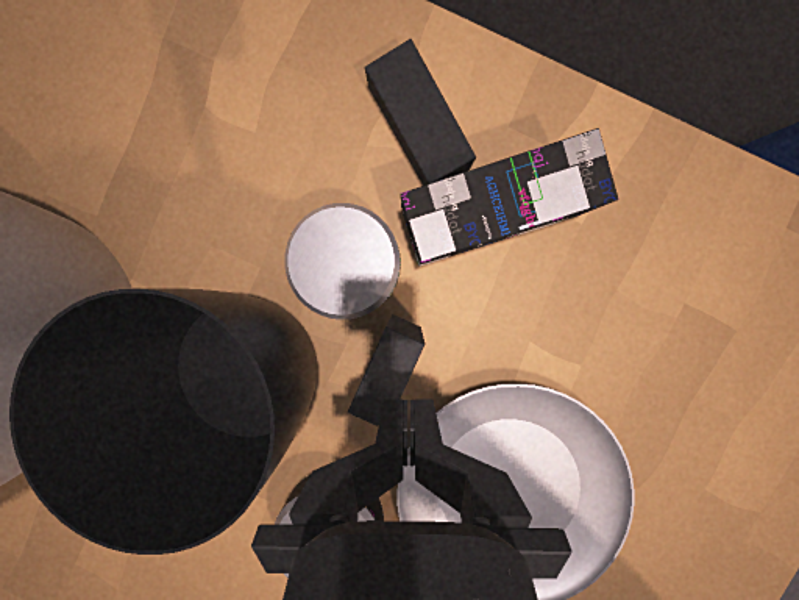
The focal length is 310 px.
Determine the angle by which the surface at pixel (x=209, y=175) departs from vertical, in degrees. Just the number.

90

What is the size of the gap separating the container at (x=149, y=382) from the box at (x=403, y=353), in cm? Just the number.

3.1

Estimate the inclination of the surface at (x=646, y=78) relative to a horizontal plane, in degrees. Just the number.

90

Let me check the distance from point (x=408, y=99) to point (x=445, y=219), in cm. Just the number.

9.8

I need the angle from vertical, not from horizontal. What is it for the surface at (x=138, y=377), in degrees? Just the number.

7

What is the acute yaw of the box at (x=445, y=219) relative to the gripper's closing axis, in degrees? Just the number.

17

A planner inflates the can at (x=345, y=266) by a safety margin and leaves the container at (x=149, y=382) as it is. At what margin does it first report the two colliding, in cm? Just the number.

1.7

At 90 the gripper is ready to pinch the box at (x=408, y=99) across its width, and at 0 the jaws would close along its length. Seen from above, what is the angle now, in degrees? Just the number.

61

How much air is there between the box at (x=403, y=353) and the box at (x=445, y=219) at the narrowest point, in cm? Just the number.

4.4

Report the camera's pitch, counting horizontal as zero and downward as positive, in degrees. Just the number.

86

